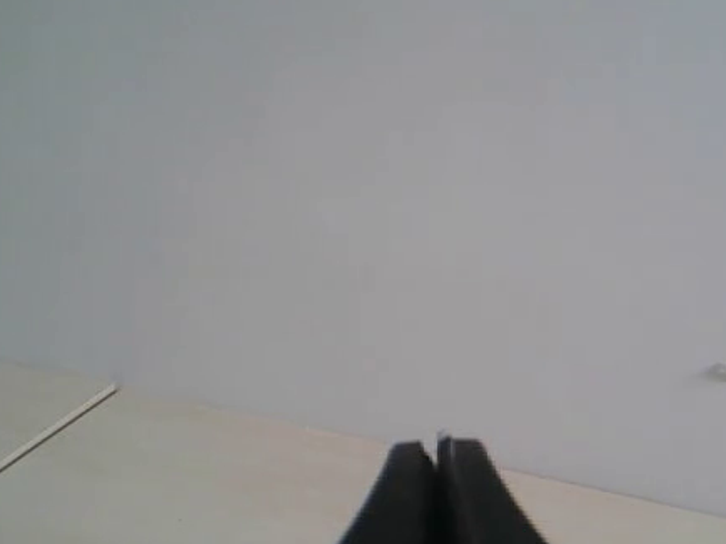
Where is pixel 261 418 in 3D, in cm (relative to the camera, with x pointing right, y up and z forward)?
(-9.4, -13.7, 77.6)

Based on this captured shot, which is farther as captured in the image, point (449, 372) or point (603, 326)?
point (449, 372)

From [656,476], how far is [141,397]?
0.475 metres

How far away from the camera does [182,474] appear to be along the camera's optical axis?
65.9 centimetres

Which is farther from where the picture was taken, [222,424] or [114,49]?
[222,424]

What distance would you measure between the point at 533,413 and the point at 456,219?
0.602ft

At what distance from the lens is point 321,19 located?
0.646 metres

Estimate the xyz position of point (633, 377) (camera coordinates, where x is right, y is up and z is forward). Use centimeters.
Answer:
(22.5, -8.8, 66.8)

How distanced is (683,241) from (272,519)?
0.376 meters

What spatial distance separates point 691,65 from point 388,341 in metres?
0.329

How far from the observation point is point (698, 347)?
0.646m

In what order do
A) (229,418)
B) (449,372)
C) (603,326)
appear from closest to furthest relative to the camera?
(603,326), (449,372), (229,418)

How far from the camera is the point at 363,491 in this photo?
26.05 inches

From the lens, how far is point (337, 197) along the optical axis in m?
0.688

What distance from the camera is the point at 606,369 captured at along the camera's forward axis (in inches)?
26.47

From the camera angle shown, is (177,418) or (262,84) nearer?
(262,84)

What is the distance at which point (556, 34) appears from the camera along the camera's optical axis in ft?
1.975

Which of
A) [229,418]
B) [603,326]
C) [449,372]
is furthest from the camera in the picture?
[229,418]

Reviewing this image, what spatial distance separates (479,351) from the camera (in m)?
0.697

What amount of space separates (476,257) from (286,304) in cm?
17.6

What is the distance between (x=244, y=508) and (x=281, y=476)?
0.185 feet

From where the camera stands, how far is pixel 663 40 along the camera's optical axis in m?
0.584

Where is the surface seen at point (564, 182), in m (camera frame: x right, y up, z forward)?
(0.158, 0.070, 0.634)
